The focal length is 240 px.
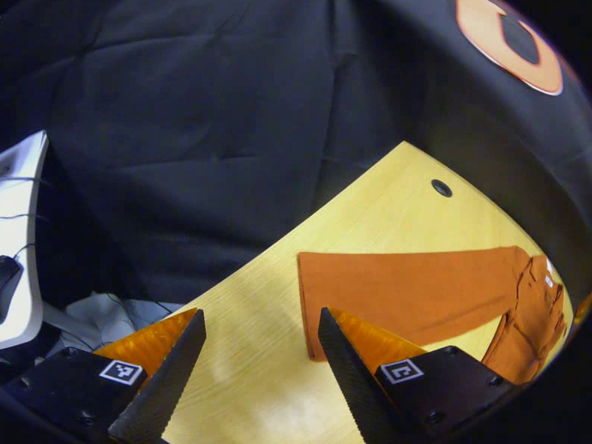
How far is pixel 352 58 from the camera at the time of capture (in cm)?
43.1

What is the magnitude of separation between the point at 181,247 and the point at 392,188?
676 mm

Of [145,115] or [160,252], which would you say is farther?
[160,252]

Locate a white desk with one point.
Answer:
(20,242)

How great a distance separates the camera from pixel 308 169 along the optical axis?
643mm

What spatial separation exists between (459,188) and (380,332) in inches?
19.13

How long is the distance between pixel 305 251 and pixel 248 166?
0.412 meters

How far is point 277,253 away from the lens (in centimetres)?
24.3

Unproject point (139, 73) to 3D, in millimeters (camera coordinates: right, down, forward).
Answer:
(-299, -341, 311)

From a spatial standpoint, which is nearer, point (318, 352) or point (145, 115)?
point (318, 352)

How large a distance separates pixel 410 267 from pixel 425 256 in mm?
35

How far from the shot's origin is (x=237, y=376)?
15.0 cm

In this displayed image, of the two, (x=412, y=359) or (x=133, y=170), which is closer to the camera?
(x=412, y=359)

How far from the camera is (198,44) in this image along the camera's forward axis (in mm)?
311

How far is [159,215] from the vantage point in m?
0.622

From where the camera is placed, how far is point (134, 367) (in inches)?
2.30

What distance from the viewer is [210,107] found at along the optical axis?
0.437m

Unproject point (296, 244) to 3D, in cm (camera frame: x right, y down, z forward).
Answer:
(0.1, 2.7, 25.6)
